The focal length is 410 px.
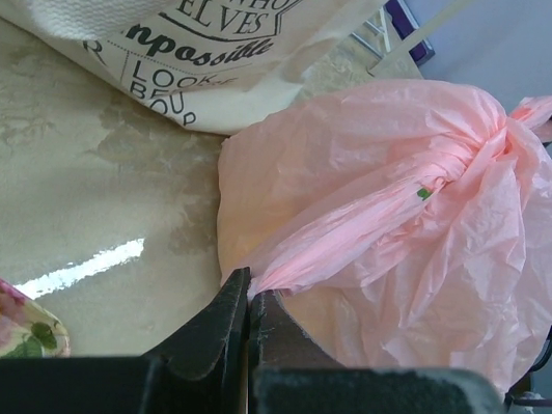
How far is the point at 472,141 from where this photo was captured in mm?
199

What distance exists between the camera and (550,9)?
631 mm

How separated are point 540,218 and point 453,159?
0.062 meters

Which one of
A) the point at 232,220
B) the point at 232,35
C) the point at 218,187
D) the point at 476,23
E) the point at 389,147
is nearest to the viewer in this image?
the point at 389,147

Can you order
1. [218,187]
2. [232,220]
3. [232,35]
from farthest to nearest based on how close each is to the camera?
[218,187] → [232,220] → [232,35]

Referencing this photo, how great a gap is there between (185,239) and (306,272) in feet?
0.613

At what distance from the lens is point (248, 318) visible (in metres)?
0.104

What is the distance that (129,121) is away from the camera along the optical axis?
309 millimetres

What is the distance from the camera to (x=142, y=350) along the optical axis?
0.251 metres

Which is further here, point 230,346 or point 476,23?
point 476,23

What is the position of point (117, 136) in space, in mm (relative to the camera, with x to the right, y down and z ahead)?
(-117, -52, 298)

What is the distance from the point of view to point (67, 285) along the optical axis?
23.9cm

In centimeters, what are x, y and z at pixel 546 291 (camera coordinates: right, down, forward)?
(14.0, 4.4, 20.8)

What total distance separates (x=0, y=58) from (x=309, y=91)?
0.310 meters

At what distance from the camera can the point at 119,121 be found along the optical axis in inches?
11.99

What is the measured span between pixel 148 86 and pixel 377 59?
42.8 cm

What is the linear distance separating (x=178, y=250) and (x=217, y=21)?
0.516ft

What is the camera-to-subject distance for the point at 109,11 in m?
0.144

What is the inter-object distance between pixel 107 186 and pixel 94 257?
52mm

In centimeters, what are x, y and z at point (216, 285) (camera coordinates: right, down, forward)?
(-4.5, 5.9, 30.1)

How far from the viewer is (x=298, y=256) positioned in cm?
13.0

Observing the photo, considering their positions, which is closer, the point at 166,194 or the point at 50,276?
the point at 50,276

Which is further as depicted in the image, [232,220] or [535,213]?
[232,220]
